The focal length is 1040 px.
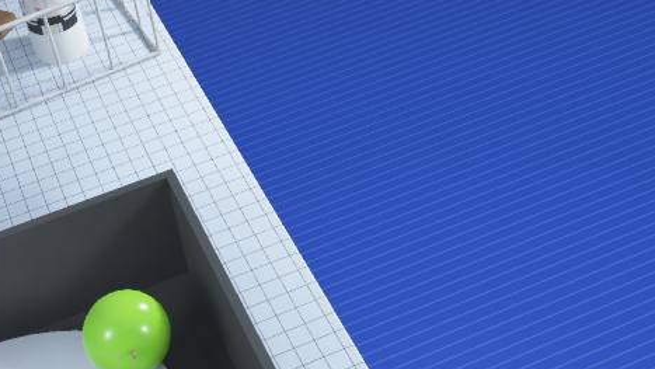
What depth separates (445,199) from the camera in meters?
2.21

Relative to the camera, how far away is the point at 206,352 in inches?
32.55

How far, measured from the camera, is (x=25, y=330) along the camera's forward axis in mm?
844

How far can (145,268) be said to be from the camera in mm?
858

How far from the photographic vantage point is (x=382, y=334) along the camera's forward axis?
6.491ft

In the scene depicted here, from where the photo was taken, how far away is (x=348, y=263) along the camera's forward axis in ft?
6.89

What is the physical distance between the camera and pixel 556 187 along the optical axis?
7.262 ft

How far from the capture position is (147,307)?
734 mm

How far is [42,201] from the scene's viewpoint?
955 millimetres
